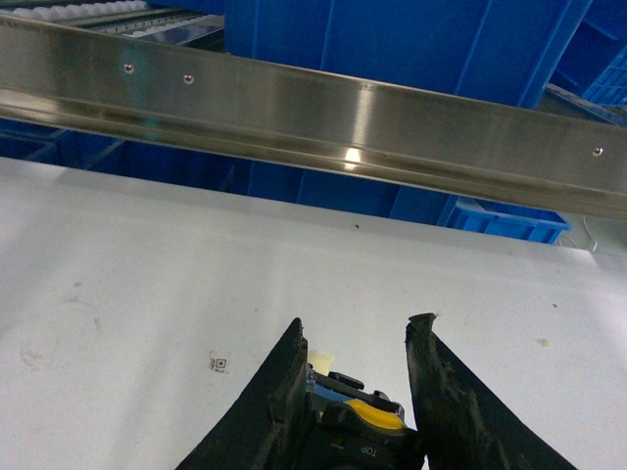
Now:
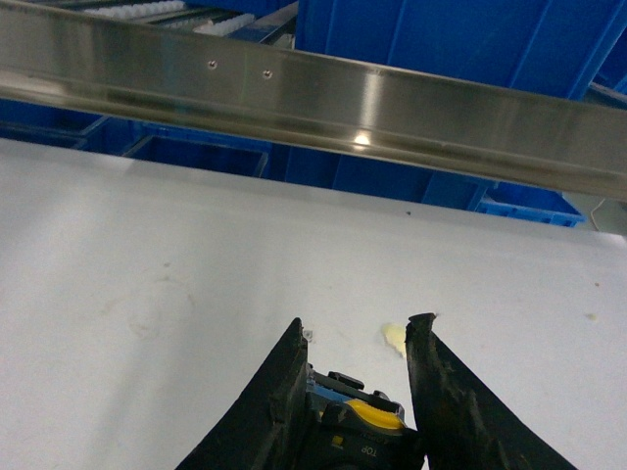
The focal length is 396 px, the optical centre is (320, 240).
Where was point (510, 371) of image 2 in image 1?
hidden
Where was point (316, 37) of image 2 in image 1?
[243, 40]
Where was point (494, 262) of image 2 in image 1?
[445, 281]
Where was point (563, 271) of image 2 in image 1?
[521, 291]
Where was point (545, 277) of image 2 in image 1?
[499, 298]
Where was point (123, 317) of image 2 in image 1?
[15, 345]
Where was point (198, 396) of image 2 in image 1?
[82, 437]
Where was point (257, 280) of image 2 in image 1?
[176, 301]
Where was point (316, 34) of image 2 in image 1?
[241, 35]
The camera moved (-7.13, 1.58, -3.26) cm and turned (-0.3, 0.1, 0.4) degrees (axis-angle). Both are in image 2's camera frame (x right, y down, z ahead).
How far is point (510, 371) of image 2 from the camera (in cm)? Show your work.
Match in image 1: hidden, so can't triangulate
Depth by eye: about 37.0 cm
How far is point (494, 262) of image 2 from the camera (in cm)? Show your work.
Match in image 1: (445, 281)
Lens distortion: small
Without the rotation = (445, 281) rotated by (0.3, -0.1, -0.4) degrees = (444, 278)
Disparity in x = 444 - 494 = -50 px
Pixels from centre = 444 - 320 = 124 px
Depth = (focal length * move right - pixels from centre * move ahead) / disparity = (396 * (-7.13) - 124 * (-3.26)) / (-50) = (-2823.48 - (-404.24)) / (-50) = -2419.24 / (-50) = 48.4 cm
